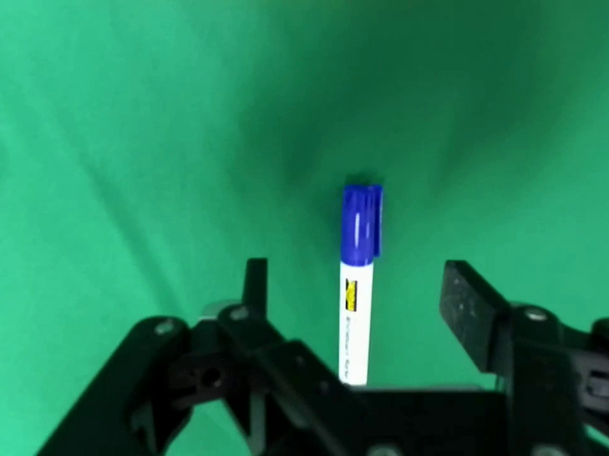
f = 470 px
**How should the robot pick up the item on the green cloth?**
Grip it gently around the barrel, not by the cap

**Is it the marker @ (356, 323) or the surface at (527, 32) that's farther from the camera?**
The marker @ (356, 323)

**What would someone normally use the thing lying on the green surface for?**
It is normally used for writing or drawing.

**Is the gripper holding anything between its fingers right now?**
No, the fingers are open

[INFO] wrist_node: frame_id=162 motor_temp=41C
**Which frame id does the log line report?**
162

